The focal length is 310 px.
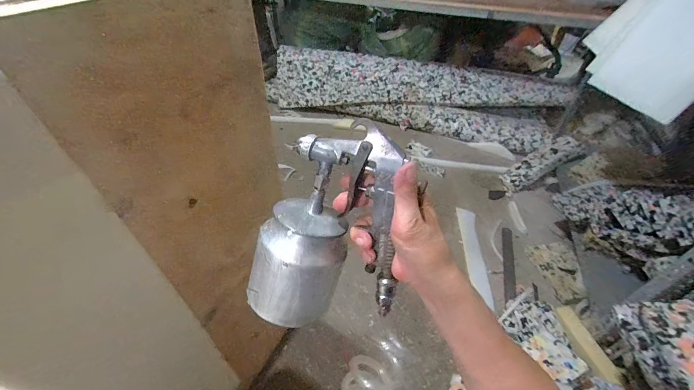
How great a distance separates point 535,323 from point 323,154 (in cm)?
91.5

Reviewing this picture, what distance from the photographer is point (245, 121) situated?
1.411 ft

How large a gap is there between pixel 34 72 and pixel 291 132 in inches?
59.19

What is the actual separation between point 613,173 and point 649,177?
0.542 feet

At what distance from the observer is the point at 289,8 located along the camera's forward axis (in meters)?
1.900

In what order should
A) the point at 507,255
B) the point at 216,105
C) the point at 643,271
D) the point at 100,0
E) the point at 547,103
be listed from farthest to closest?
1. the point at 547,103
2. the point at 507,255
3. the point at 643,271
4. the point at 216,105
5. the point at 100,0

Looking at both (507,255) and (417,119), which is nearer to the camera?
(507,255)

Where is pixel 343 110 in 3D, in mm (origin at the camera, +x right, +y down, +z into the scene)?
(-23, -496, 1809)

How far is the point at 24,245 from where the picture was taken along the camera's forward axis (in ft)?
1.173

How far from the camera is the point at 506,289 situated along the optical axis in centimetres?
100.5

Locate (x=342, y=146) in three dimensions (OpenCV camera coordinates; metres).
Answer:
(-0.005, -0.048, 0.301)

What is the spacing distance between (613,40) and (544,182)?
0.647m

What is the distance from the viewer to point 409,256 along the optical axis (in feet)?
0.923

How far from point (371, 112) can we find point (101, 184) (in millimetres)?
1591

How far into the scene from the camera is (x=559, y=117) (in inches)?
60.05

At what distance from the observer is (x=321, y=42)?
2.015 metres

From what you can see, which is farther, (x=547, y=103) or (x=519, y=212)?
(x=547, y=103)

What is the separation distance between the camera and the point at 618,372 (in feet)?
2.595

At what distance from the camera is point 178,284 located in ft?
1.401

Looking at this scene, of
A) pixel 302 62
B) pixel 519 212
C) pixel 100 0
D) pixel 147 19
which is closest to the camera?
pixel 100 0

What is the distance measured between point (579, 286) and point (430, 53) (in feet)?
4.683

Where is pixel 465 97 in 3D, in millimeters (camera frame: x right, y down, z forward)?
(642, -530, 1667)

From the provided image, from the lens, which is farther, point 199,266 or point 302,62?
point 302,62
